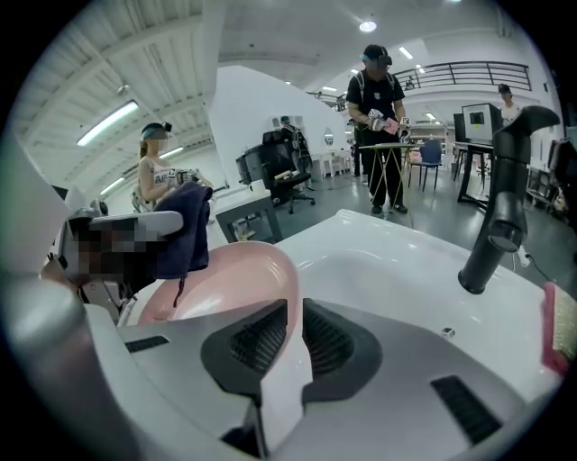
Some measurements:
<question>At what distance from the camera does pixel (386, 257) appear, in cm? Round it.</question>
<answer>19 cm.</answer>
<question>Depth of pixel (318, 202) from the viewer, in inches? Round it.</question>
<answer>82 in.</answer>
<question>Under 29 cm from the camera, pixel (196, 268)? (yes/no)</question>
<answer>Yes.</answer>
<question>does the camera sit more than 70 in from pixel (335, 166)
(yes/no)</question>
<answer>Yes.</answer>
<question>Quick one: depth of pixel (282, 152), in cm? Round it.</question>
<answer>201 cm.</answer>
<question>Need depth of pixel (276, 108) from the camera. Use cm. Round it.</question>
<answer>262 cm.</answer>
